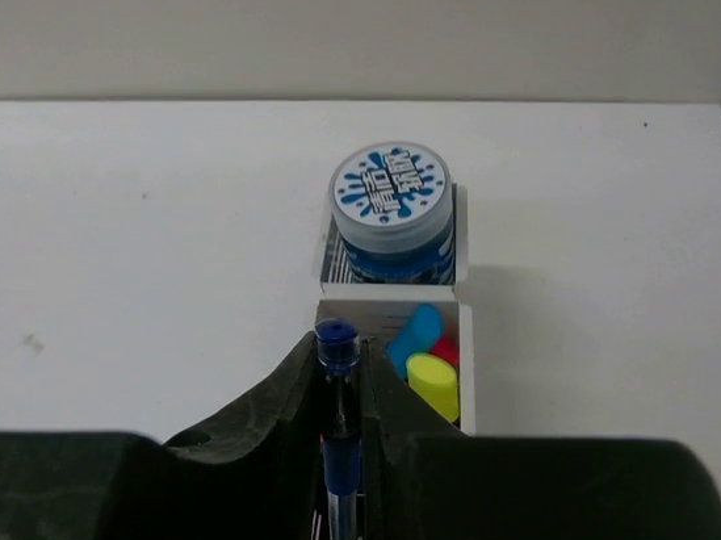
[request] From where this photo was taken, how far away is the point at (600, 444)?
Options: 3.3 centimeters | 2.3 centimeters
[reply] 3.3 centimeters
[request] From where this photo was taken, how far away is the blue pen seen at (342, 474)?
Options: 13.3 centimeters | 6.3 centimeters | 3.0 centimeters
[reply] 13.3 centimeters
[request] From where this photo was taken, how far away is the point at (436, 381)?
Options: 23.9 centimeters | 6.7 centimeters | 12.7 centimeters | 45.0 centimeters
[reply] 23.9 centimeters
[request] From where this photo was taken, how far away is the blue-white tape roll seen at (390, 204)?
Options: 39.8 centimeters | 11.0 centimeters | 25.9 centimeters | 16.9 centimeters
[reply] 25.9 centimeters
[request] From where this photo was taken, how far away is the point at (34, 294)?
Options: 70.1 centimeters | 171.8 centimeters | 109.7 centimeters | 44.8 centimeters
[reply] 44.8 centimeters
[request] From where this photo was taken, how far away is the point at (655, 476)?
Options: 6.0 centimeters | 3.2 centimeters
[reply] 3.2 centimeters
